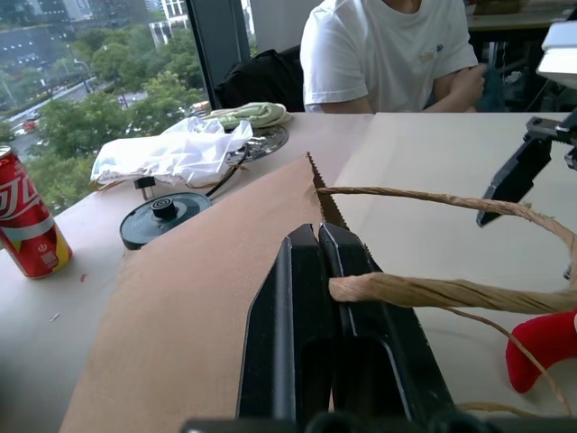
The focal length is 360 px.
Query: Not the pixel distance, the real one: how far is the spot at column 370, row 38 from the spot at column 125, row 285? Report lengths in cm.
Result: about 81 cm
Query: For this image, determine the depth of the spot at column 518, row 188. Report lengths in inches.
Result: about 10 in
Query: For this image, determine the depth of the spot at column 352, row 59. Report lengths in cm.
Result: about 81 cm
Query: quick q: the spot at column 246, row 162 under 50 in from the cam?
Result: yep
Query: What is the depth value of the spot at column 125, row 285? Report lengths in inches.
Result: about 8 in
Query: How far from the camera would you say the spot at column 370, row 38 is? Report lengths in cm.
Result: about 81 cm
